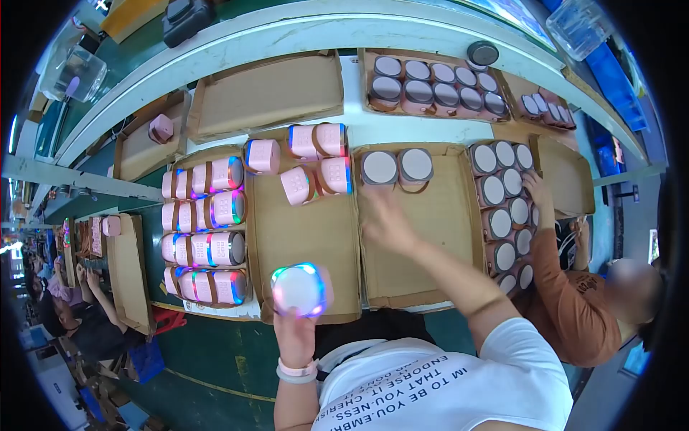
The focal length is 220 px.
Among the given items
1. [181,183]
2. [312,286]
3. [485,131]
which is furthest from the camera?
[485,131]

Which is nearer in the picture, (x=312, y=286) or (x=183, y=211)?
(x=312, y=286)

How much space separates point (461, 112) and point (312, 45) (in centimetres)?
61.7

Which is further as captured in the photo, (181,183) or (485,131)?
(485,131)

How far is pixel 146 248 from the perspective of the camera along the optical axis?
63.5cm

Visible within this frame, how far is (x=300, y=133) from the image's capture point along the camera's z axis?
51.5 centimetres

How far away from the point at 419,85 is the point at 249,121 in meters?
0.515

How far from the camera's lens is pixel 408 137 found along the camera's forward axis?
1.952 feet

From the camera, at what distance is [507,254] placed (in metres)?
0.501

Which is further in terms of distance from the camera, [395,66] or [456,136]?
[456,136]

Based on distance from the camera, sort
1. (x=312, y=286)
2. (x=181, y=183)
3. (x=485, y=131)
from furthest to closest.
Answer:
(x=485, y=131)
(x=181, y=183)
(x=312, y=286)

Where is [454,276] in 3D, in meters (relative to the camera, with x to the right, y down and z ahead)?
(0.206, 0.095, 0.342)

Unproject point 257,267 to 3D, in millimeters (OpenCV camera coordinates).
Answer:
(-223, 124, 585)

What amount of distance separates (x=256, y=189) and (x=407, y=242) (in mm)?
442

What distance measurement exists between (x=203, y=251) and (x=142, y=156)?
1.557 feet

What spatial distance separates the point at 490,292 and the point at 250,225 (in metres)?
0.584

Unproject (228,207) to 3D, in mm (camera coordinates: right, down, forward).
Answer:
(-276, -39, 514)

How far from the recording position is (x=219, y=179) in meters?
0.517

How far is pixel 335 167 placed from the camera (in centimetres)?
50.8

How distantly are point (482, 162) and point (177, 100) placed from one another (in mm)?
1054

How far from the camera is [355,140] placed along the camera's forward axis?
0.589 m

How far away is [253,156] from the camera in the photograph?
1.699ft

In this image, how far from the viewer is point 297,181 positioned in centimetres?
51.1
